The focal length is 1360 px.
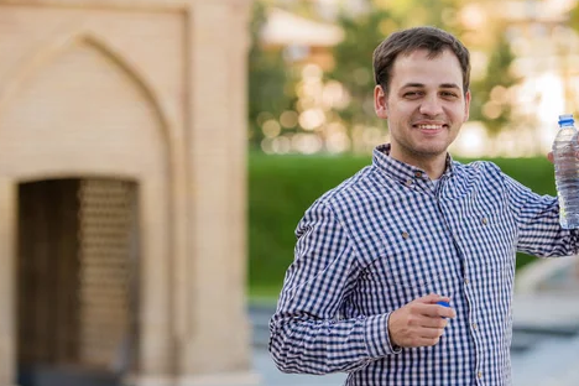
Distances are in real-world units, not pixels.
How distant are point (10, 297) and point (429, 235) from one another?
9.79 metres

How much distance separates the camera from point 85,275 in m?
14.6

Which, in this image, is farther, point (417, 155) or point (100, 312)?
point (100, 312)

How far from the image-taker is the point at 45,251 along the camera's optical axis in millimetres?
15050

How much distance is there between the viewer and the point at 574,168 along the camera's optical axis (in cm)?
337

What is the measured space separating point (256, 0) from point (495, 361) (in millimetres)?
36668

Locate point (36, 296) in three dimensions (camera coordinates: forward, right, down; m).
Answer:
(15.17, -2.84, 1.16)

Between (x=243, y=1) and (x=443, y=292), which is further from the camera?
(x=243, y=1)

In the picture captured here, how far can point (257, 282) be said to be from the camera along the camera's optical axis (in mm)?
24854

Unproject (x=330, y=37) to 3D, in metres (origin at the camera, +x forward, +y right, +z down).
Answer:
(57.62, 1.76, -6.60)

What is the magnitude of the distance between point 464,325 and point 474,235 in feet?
0.70

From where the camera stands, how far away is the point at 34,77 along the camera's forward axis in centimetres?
1223

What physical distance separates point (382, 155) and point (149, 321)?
9.90 meters

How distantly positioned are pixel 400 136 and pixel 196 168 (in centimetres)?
973

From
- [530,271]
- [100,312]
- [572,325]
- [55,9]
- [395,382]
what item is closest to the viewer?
[395,382]

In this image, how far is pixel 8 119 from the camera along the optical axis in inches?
479

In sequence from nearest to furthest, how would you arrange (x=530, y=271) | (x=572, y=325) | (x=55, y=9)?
(x=55, y=9), (x=572, y=325), (x=530, y=271)

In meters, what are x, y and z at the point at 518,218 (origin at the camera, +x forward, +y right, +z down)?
(3.35, 0.56, 0.06)

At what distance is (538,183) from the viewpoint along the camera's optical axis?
2582cm

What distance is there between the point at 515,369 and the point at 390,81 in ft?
40.6

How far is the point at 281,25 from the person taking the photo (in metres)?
58.3

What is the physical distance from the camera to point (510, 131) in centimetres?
4036

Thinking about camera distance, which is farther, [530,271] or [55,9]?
[530,271]
